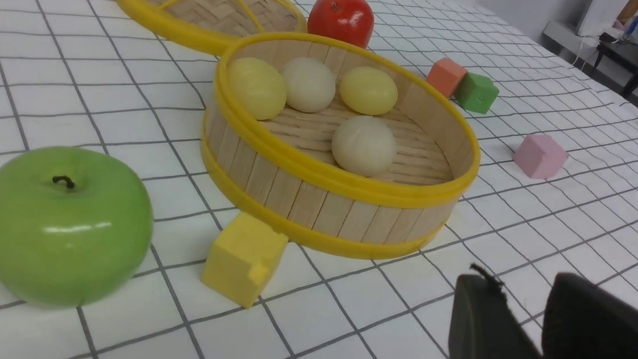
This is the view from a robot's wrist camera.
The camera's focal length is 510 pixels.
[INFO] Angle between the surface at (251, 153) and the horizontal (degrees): 89 deg
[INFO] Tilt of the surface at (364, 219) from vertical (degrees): 2 deg
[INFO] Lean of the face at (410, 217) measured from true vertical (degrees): 2 deg
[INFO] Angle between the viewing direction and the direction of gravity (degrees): 55 deg
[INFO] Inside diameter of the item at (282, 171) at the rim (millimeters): 208 millimeters
